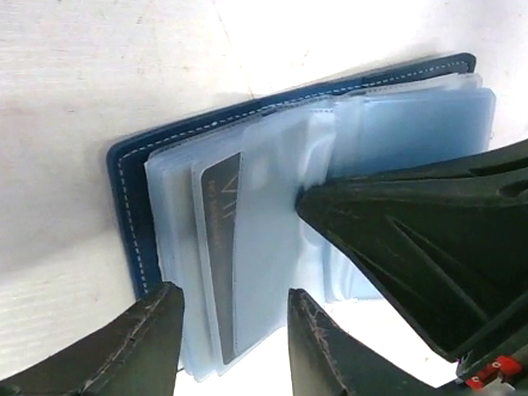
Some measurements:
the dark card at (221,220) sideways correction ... 0.2 inches to the left.
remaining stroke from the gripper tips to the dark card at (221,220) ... 1.5 inches.
